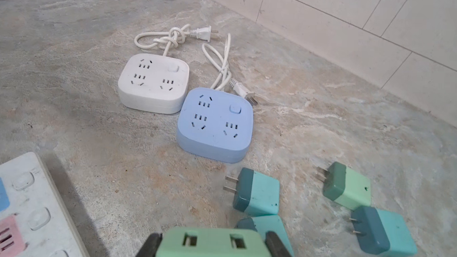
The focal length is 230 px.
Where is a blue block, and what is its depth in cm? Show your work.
Position in the image: (384, 238)
Opposite edges: (380, 255), (388, 211)
Size in pixels = √((388 - 380)² + (255 - 211)²) = 45 px
Actual size ≈ 4.6 cm
Distance from the camera = focal length × actual size / size in pixels = 230 × 4.6 / 45 = 23.5 cm
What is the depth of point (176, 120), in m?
0.33
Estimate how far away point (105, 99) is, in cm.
33.7
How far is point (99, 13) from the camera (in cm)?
49.9
